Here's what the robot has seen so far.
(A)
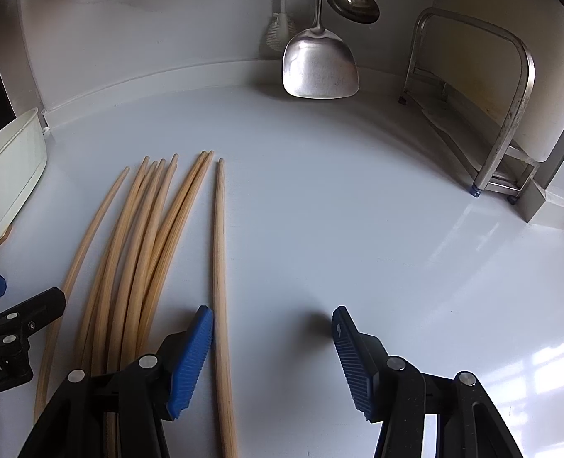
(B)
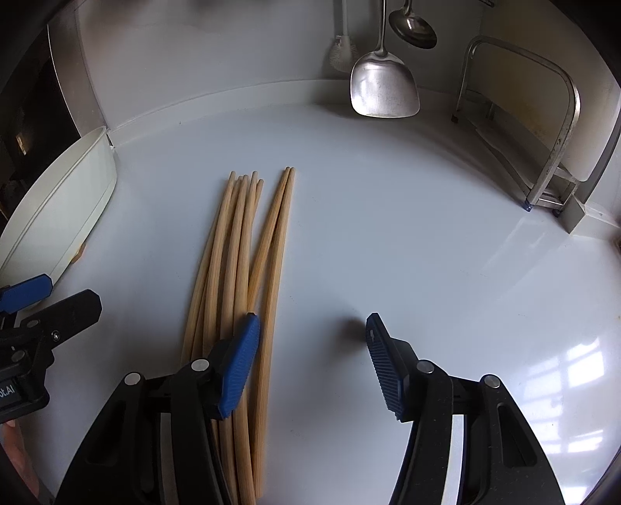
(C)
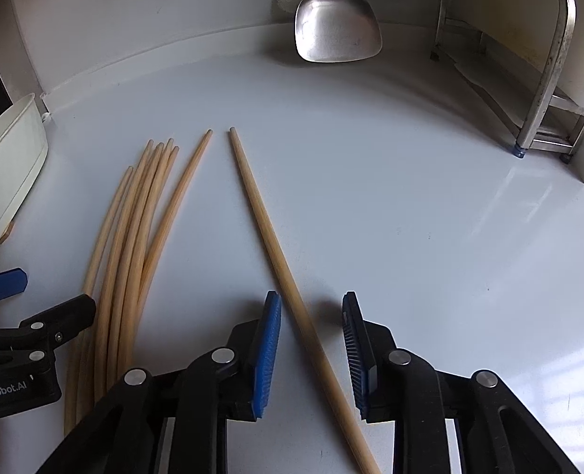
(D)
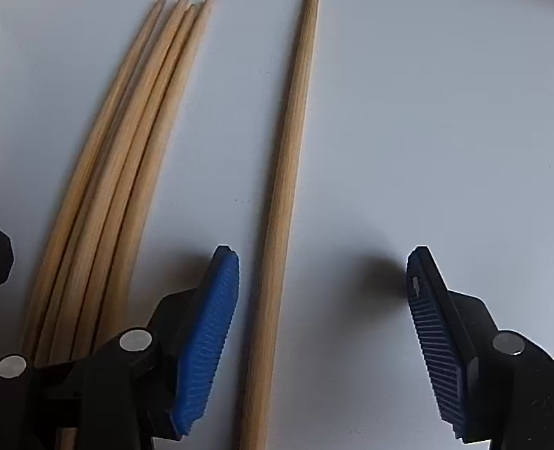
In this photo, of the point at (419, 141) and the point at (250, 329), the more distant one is the point at (419, 141).
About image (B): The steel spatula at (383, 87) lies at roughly 229 mm from the camera.
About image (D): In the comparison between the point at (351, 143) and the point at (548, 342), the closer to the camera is the point at (548, 342).
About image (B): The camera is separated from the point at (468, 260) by 147 mm.
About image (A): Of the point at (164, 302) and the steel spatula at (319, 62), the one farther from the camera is the steel spatula at (319, 62).
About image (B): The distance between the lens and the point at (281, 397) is 107 mm.
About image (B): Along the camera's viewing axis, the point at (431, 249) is 153 mm out.
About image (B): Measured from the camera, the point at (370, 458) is 87 mm away.
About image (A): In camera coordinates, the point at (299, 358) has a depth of 111 mm.
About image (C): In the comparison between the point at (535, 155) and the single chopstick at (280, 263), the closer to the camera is the single chopstick at (280, 263).
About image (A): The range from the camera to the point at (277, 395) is 99 mm.
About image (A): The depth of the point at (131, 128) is 265 mm.
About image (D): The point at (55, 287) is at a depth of 133 mm.
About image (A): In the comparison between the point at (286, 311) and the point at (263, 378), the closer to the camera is the point at (263, 378).
